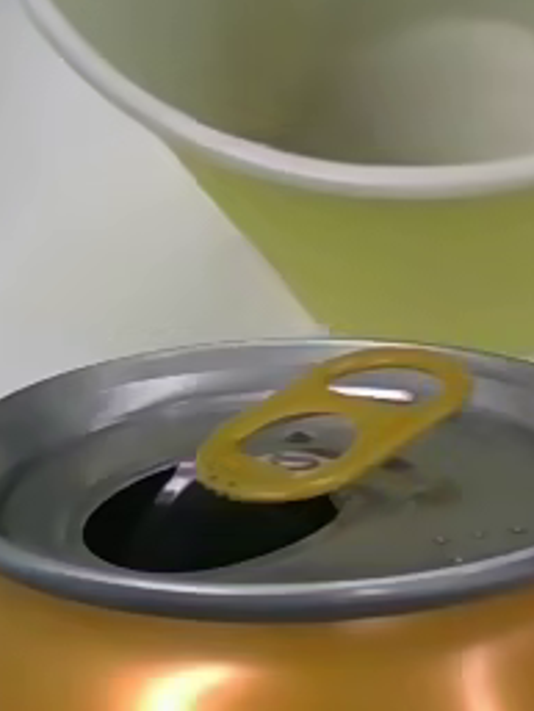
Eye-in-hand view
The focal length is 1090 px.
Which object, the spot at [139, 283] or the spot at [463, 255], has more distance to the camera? The spot at [139, 283], I'd say.
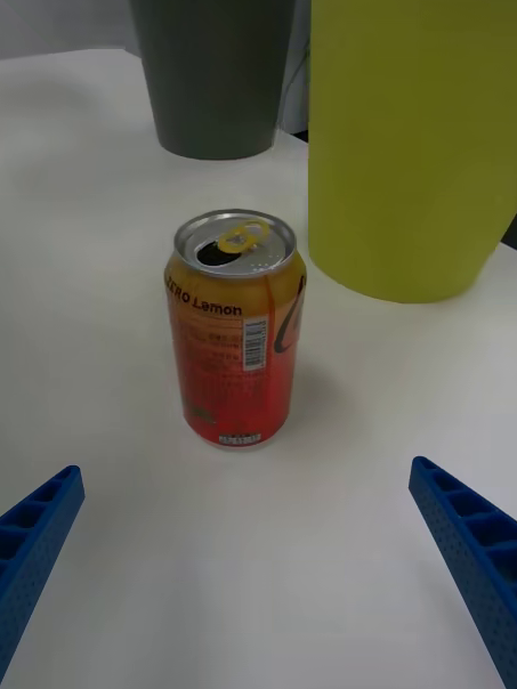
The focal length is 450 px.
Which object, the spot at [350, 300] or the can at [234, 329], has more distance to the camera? The spot at [350, 300], I'd say.
